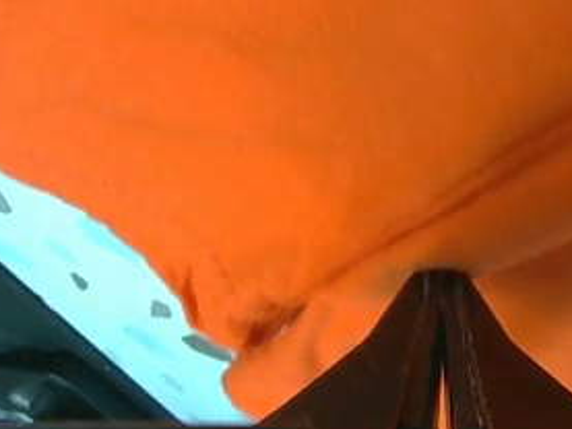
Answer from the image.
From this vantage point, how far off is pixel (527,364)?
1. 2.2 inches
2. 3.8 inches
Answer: 2
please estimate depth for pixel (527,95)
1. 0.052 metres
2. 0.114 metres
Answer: 2
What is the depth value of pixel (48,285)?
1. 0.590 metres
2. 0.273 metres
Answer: 2
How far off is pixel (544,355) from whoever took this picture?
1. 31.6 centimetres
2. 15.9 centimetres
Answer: 2
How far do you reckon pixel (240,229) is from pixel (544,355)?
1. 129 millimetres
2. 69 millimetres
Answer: 2
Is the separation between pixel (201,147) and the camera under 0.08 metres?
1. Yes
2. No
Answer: 2
